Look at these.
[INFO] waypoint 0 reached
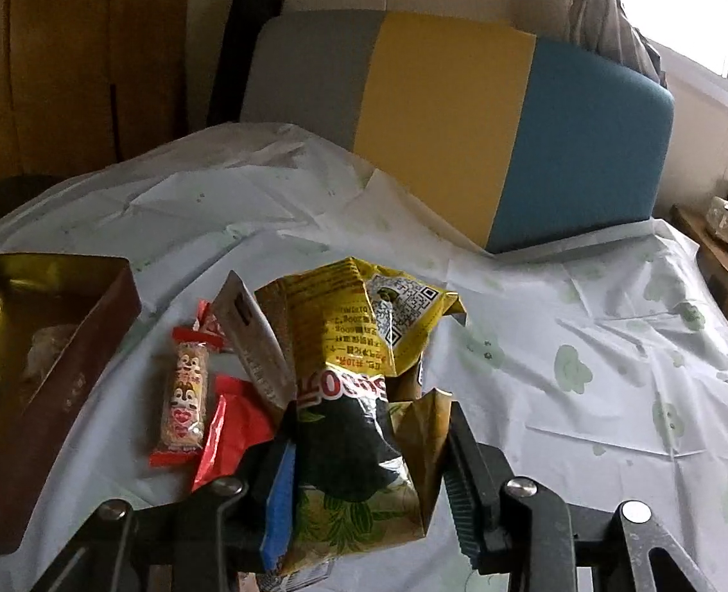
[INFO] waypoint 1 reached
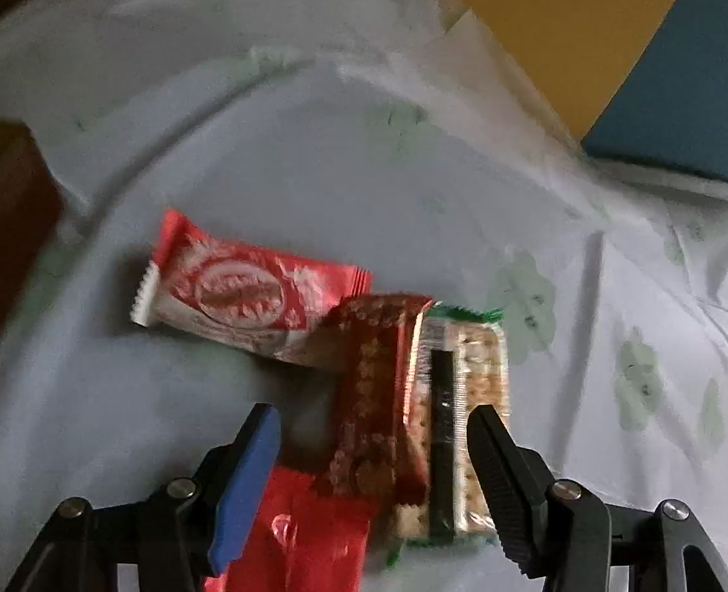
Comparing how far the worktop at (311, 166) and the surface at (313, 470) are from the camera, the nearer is the surface at (313, 470).
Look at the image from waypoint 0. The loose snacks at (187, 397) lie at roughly 0.25 m from the camera.
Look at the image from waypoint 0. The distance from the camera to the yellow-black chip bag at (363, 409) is 0.10 m.
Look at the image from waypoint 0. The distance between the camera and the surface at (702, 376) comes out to 0.35 m.
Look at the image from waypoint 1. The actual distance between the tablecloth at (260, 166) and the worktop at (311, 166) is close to 0.03 m.
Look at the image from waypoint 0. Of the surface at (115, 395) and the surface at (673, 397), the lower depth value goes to the surface at (115, 395).
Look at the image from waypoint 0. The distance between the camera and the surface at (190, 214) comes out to 0.51 m.
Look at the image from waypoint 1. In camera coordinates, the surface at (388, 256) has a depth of 0.19 m.
